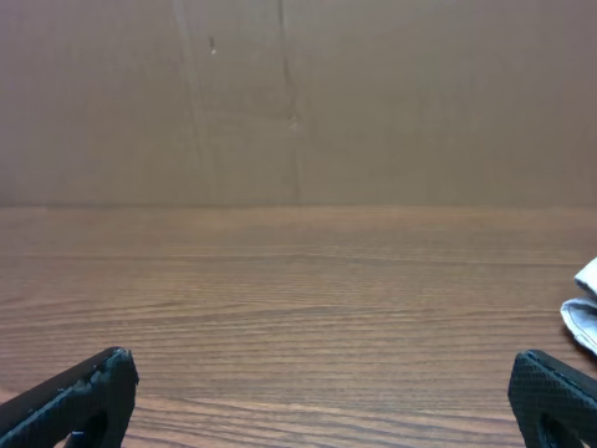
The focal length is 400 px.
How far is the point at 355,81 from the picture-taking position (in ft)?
1.789

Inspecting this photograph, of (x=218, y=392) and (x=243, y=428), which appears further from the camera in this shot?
(x=218, y=392)

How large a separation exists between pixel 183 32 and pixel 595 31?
1.735ft

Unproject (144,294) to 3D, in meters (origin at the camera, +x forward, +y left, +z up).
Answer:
(0.456, 0.169, -0.078)

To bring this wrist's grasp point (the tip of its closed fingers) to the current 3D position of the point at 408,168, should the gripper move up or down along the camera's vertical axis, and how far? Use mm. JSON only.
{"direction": "up", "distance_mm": 116}

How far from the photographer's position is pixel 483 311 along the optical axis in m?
0.379

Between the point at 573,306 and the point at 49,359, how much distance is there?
47.0cm

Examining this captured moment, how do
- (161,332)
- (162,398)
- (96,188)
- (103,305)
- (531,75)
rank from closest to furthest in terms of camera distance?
(162,398)
(161,332)
(103,305)
(531,75)
(96,188)

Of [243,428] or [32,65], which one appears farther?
[32,65]

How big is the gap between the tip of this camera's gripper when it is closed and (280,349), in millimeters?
278

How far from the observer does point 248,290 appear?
44.6 cm

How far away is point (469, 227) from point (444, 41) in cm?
24.5

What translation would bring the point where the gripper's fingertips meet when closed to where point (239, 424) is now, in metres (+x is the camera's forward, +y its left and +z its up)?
(0.200, 0.048, -0.111)

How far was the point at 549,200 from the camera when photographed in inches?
22.53

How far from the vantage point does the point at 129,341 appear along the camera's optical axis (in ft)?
1.270

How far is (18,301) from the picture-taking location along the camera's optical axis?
1.524ft

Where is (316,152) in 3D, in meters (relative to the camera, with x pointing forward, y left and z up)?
(0.599, -0.028, 0.106)

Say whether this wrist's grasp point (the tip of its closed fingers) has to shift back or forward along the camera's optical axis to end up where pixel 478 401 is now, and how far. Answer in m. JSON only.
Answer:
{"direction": "forward", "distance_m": 0.197}

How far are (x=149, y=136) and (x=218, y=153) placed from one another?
109 millimetres

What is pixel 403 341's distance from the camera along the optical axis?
355mm

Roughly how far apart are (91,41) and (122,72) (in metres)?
0.056

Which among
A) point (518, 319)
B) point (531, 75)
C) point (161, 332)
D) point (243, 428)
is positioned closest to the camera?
point (243, 428)

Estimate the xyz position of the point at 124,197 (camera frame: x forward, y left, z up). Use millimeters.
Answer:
(689, 288, 45)

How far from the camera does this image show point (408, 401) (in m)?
0.298

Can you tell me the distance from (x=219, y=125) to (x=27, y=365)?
1.246 ft

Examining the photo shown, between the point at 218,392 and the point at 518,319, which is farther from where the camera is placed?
the point at 518,319

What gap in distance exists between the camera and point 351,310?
40.1cm
